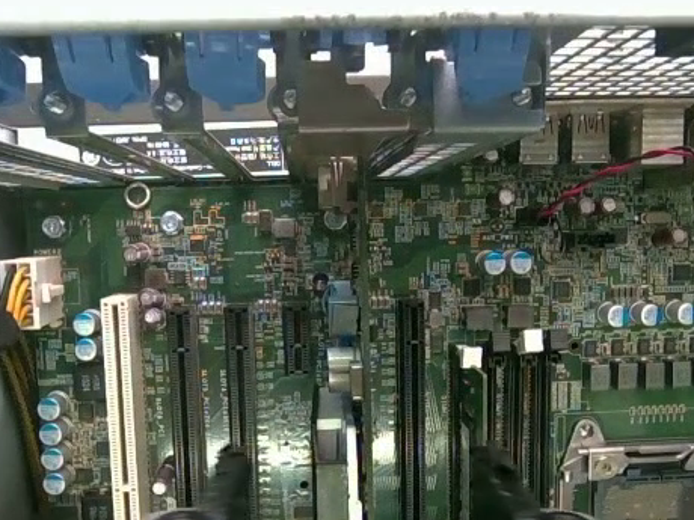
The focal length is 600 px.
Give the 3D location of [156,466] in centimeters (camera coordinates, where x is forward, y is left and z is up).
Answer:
(21.1, 6.9, -7.5)

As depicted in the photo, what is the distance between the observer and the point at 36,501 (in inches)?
8.17

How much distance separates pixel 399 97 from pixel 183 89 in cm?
3.7

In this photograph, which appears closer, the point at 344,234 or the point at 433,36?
the point at 433,36

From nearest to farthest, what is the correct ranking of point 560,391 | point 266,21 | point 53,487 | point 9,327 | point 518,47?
point 266,21
point 518,47
point 9,327
point 53,487
point 560,391

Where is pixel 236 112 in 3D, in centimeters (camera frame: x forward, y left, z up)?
(10.3, 1.9, 2.6)

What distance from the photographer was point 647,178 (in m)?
0.219

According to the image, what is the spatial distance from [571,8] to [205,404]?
0.604ft

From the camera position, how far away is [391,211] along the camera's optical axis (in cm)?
21.6

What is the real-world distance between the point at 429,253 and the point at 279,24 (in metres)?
0.159

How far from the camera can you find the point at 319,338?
8.47 inches

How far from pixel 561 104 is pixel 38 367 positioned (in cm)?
19.8

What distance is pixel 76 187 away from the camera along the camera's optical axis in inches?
7.95

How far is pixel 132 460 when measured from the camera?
201mm

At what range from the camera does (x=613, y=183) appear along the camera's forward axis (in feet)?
0.718

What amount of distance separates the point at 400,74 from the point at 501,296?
131 mm

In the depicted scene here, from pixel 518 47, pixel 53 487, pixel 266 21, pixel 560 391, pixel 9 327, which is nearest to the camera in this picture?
pixel 266 21

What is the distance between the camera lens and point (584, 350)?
223mm

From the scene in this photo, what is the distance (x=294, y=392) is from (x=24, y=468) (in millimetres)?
102

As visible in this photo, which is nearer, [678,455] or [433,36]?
[433,36]

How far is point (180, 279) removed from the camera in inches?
8.25

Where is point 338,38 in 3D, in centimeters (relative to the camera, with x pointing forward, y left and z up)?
(10.1, 0.1, 3.7)

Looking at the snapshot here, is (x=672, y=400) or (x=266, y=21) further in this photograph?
(x=672, y=400)
